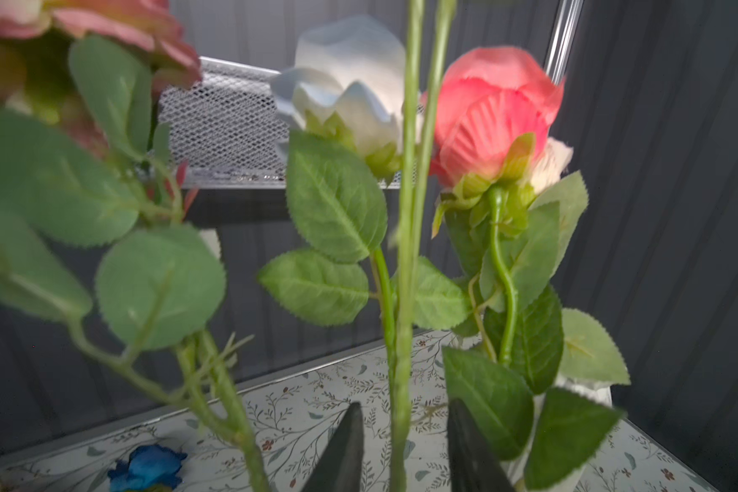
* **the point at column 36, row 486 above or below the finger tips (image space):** below
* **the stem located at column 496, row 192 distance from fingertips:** 10.1 centimeters
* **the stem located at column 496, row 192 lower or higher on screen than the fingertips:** higher
